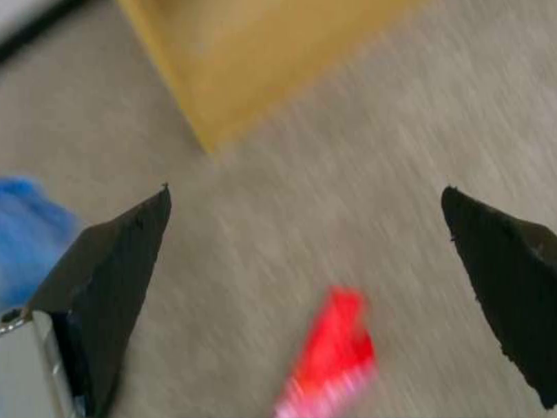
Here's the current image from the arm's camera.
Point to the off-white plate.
off-white plate not visible
